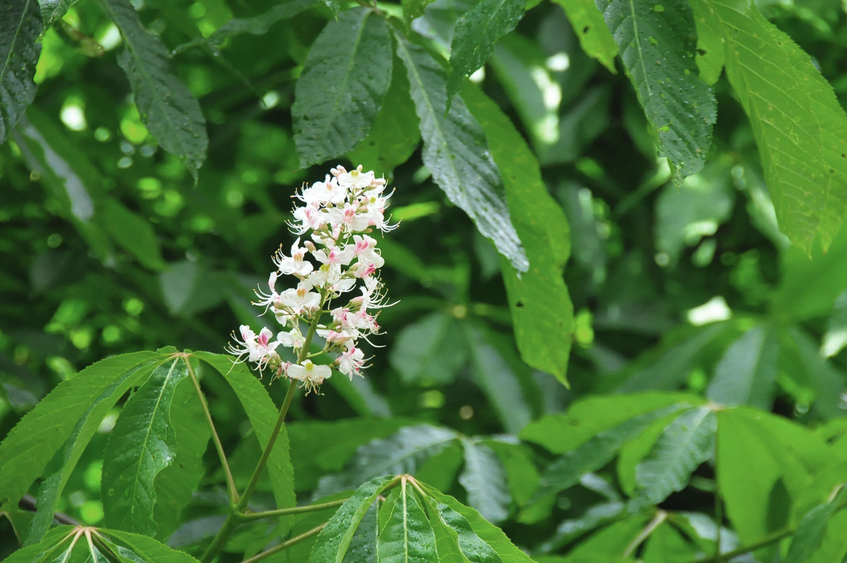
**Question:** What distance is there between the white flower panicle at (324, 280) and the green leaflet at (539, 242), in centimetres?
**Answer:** About 18.3 cm apart.

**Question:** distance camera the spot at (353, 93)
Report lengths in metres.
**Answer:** About 0.721 m from the camera.

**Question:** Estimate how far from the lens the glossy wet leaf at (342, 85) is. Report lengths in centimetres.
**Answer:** The glossy wet leaf at (342, 85) sits about 72.3 cm away.

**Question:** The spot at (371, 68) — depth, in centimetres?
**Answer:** Somewhere near 73.4 cm.

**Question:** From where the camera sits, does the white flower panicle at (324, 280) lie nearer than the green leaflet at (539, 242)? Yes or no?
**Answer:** Yes.

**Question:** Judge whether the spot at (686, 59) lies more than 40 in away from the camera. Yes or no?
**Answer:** No.

